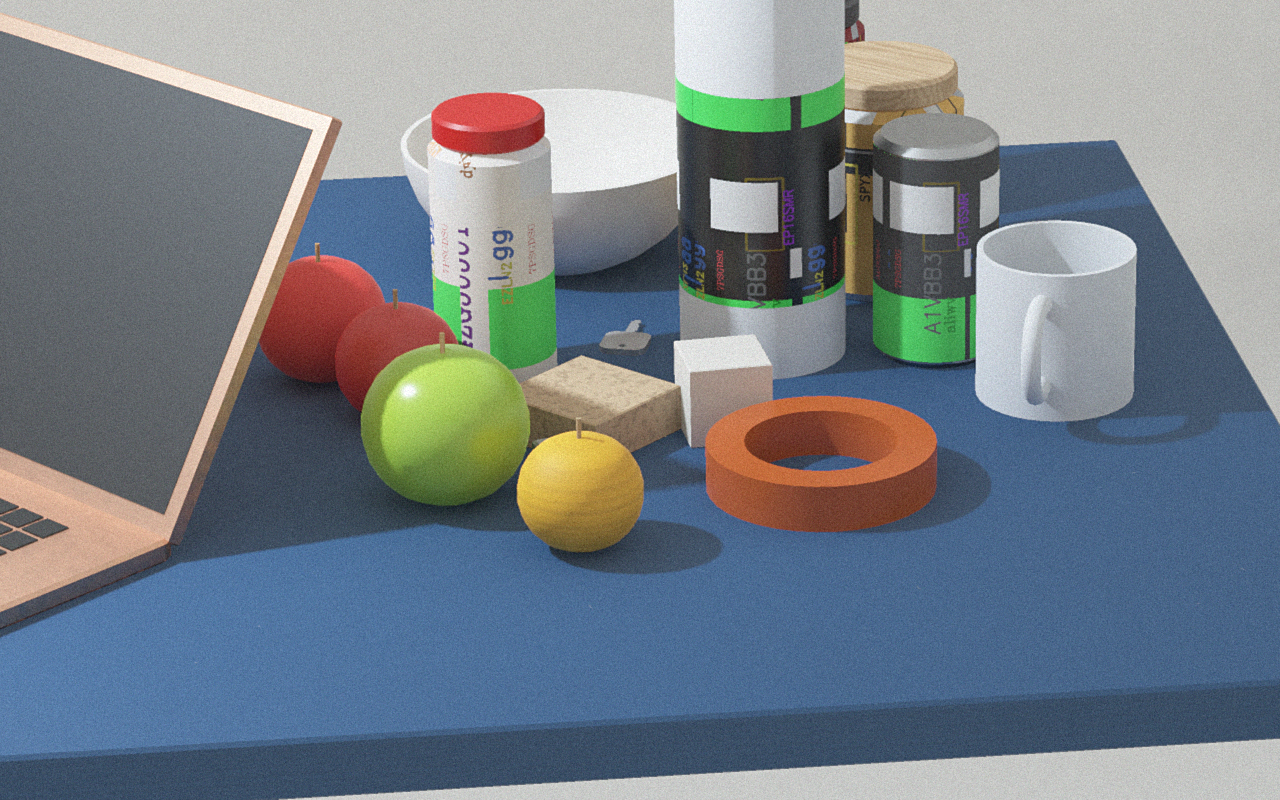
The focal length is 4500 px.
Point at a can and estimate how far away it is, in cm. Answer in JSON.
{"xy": [931, 235], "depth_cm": 233.4}
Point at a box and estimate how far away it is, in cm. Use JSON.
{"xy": [602, 403], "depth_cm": 226.8}
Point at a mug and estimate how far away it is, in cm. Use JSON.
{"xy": [1055, 320], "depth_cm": 227.7}
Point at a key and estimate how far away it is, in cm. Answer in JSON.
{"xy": [626, 341], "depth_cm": 240.2}
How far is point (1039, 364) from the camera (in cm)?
225.1
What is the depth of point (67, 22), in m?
5.94
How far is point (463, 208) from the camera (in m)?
2.30
